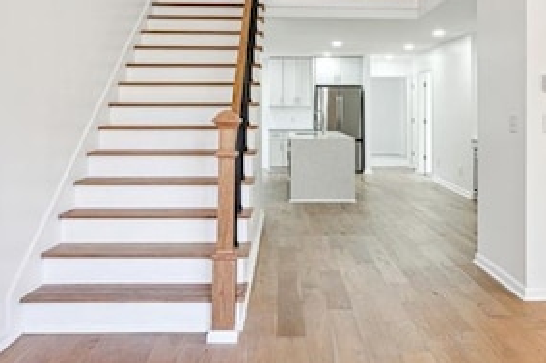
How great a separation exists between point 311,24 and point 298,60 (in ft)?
12.1

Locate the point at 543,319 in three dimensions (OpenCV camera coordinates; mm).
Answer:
(1476, 739, 3199)

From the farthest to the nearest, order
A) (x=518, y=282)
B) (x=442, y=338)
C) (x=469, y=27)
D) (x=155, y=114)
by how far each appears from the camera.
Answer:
(x=469, y=27) > (x=155, y=114) > (x=518, y=282) > (x=442, y=338)

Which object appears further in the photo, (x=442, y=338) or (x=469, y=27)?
(x=469, y=27)

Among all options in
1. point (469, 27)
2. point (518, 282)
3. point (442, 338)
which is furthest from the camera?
point (469, 27)

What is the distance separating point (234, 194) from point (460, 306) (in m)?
1.52

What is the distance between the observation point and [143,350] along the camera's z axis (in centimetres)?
292

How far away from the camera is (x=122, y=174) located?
413cm

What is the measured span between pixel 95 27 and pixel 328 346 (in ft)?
9.23

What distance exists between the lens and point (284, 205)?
7.18m

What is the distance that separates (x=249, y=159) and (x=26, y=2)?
1.85 meters

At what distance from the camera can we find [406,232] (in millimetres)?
5603

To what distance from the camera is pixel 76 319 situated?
314cm

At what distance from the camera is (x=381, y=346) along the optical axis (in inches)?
115

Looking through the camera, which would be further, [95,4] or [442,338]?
[95,4]

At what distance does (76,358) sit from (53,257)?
0.68 m

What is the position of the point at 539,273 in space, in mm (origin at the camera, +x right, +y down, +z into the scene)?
(1608, 541, 3506)

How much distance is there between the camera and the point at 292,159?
749 cm

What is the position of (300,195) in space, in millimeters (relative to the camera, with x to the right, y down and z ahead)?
(361, 160, 7516)

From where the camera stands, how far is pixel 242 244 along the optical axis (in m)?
3.42

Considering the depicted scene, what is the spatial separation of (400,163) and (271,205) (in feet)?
20.2

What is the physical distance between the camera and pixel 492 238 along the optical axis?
4063 mm

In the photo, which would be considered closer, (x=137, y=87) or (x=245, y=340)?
(x=245, y=340)
